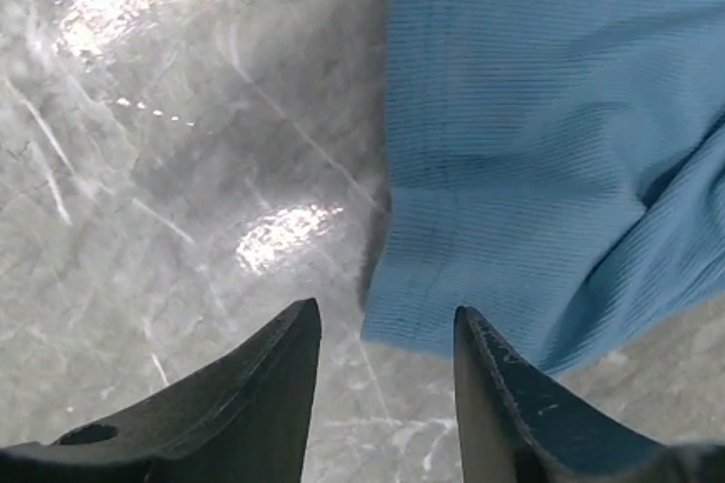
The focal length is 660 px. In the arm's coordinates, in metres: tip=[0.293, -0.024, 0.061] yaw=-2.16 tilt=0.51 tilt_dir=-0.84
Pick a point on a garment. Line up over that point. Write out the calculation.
Garment: at (667, 45)
Where the gripper would land: (369, 233)
Offset right in the picture ≈ 0.081 m
Offset up in the picture ≈ 0.055 m
Picture right, in the arm's axes = (cos(yaw), sin(yaw)) = (cos(-2.16), sin(-2.16)) = (-0.556, -0.831)
Picture up, in the arm's axes = (-sin(yaw), cos(yaw)) = (0.831, -0.556)
Move = offset right * picture right + offset up * picture up = 0.081 * (-0.556, -0.831) + 0.055 * (0.831, -0.556) = (0.001, -0.098) m
New position = tip + move = (0.293, -0.024) + (0.001, -0.098) = (0.294, -0.122) m
Length of the move = sqrt(0.001^2 + (-0.098)^2) = 0.098 m
Lined up already (within 0.02 m)? 0.098 >= 0.02, so no
